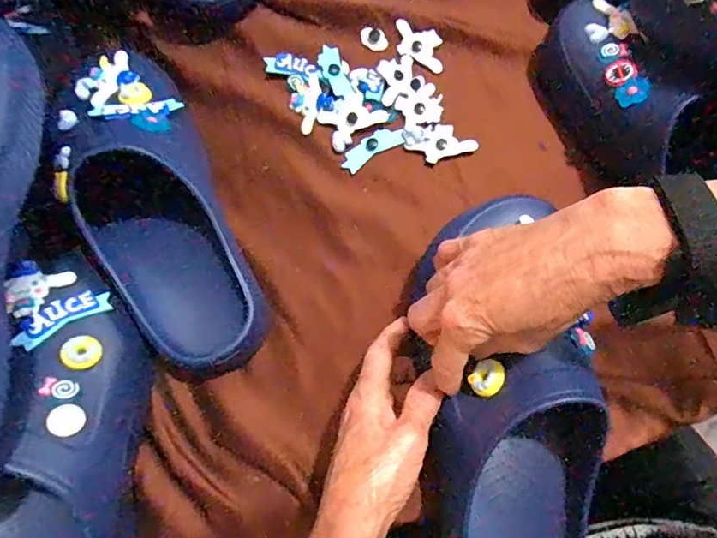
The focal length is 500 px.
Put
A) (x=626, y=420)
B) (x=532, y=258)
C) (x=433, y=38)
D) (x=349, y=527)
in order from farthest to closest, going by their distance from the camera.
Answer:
(x=433, y=38)
(x=626, y=420)
(x=349, y=527)
(x=532, y=258)

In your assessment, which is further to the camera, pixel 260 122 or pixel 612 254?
pixel 260 122

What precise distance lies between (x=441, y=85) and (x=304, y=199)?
0.173m

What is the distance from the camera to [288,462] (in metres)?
0.396

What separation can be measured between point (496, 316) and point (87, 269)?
0.321 metres

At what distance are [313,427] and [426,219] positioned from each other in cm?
19.8

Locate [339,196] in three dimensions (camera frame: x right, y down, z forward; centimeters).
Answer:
(-1.4, -6.5, 46.1)

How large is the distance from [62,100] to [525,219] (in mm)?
385

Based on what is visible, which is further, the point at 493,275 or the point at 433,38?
the point at 433,38

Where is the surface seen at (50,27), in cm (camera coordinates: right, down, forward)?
(-24.0, -19.2, 44.4)

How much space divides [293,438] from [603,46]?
1.328 feet

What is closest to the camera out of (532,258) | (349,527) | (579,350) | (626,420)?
(532,258)

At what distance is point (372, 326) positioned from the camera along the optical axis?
42.5 cm

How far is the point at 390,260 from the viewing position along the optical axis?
0.437m

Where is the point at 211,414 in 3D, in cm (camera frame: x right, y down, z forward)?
(-11.3, 11.5, 42.1)

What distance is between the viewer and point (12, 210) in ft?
1.065

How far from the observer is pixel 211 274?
16.45 inches

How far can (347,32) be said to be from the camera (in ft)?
1.666

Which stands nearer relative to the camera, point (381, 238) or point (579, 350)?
point (579, 350)

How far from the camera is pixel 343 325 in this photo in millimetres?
432

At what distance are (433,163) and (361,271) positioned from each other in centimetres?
12.0

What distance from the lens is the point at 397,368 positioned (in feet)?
1.253

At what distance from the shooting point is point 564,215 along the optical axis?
0.818 feet
